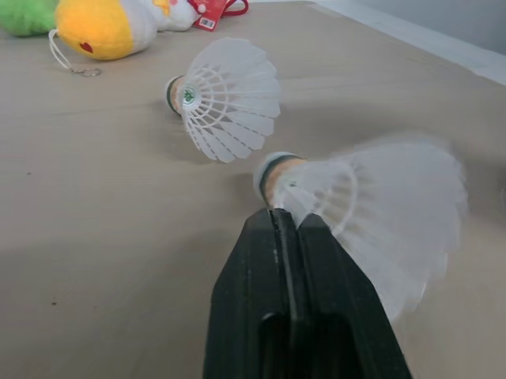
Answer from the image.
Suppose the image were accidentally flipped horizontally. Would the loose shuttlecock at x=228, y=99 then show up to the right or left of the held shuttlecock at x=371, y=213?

right

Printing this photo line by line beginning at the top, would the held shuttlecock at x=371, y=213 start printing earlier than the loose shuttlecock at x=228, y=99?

no

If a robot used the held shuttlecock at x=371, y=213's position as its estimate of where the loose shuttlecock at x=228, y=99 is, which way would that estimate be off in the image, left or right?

right

